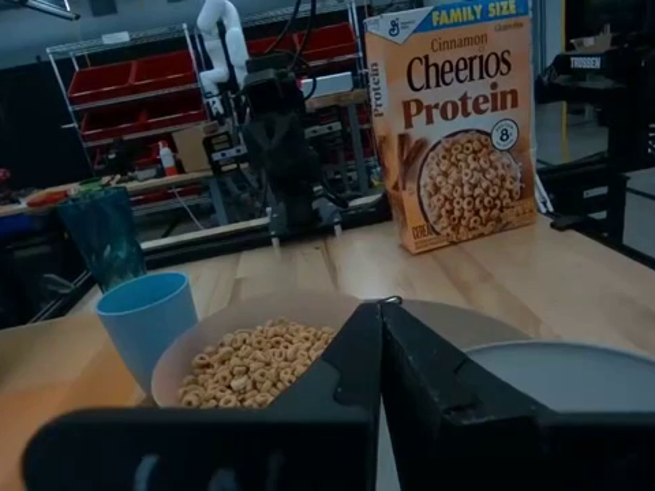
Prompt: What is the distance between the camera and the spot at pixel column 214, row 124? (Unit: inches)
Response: 100.2 in

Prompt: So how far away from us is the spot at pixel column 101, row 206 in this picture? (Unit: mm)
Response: 587 mm

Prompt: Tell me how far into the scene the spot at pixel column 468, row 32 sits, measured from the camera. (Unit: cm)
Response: 52.9 cm

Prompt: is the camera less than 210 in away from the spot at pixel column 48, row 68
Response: yep

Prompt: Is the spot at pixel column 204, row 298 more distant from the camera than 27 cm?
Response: yep

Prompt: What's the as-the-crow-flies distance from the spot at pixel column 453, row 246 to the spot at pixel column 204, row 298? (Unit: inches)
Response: 13.7 in

